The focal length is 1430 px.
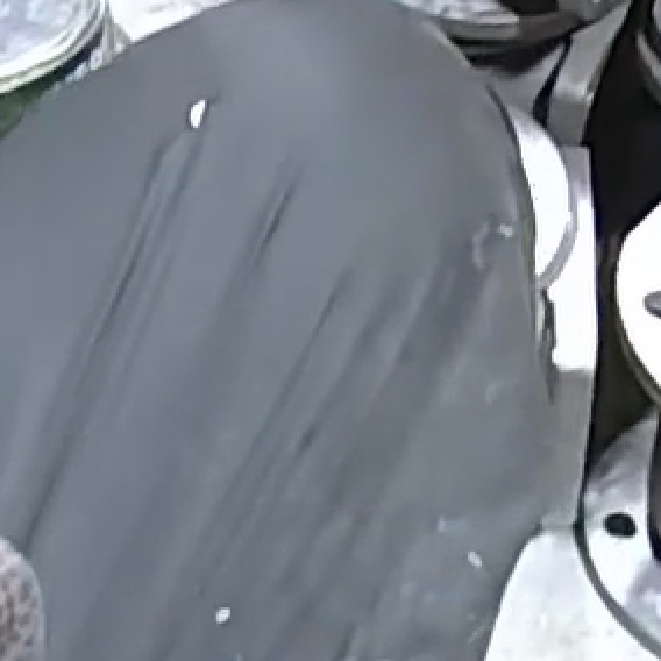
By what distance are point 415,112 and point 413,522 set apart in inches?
3.77

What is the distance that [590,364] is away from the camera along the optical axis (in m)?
0.635

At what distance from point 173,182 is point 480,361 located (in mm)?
84

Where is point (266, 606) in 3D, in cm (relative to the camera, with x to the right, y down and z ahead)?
(-1.4, 6.2, 33.3)

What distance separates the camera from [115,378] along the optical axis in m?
0.309

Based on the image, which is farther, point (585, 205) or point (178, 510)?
point (585, 205)

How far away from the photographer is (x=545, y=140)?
69.7cm

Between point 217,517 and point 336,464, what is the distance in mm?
30

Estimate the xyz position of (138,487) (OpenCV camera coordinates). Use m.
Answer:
(-0.041, 0.033, 0.314)

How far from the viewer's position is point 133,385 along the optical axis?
0.310m

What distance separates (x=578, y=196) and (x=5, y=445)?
418mm

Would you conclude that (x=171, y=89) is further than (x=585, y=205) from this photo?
No

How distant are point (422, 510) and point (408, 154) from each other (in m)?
0.083

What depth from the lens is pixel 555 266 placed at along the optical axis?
0.638 meters

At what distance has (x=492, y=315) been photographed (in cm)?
33.7

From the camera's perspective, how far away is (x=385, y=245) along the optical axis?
32.4 cm

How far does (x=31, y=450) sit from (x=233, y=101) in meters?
0.087

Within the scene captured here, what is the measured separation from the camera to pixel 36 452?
0.308 m

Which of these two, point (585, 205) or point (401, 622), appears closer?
point (401, 622)

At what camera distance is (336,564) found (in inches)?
13.27

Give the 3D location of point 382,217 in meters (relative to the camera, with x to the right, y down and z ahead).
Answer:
(0.012, -0.026, 0.324)
